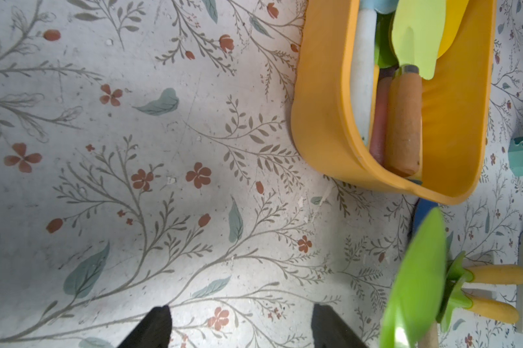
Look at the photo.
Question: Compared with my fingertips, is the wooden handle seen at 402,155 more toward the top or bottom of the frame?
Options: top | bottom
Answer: top

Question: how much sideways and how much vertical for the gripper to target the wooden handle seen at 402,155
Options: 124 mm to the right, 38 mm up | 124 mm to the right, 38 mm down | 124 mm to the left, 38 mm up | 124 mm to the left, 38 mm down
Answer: 124 mm to the right, 38 mm up

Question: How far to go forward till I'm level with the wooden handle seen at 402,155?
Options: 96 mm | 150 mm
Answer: 96 mm

